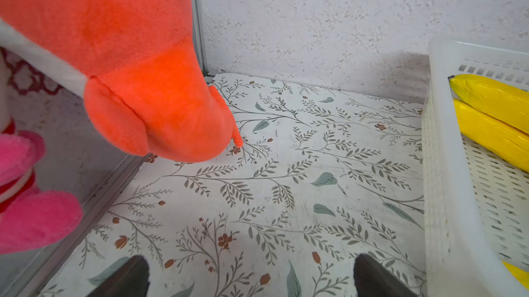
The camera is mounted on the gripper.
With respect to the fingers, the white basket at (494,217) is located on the right.
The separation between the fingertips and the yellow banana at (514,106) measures three hundred twenty-five millimetres.
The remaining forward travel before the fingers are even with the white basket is ninety-eight millimetres.
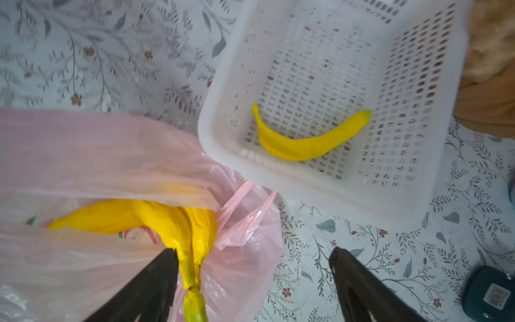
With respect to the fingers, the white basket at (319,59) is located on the right.
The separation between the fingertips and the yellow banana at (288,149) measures two hundred two millimetres.
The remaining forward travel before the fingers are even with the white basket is two hundred ninety-four millimetres.
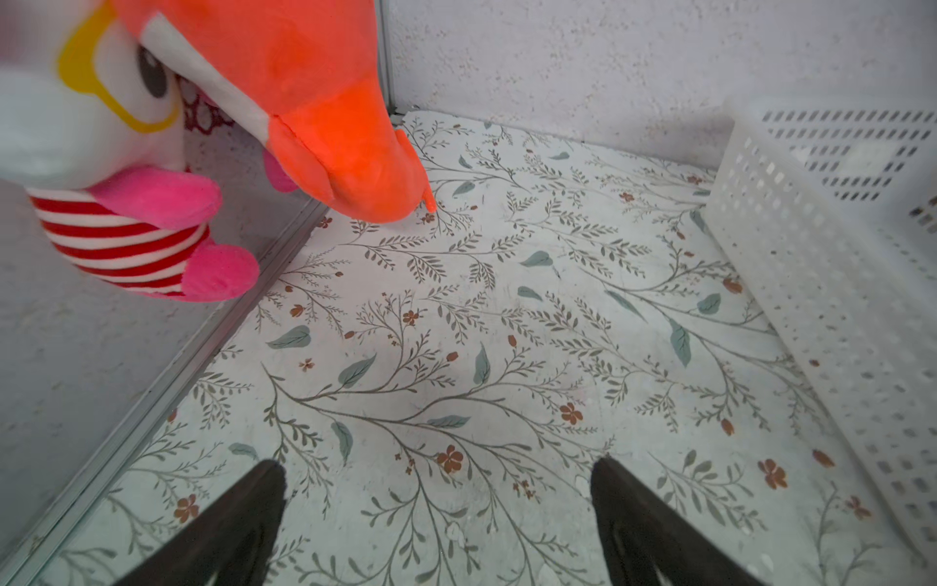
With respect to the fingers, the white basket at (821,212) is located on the right.
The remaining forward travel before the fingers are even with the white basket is one hundred forty-one millimetres.
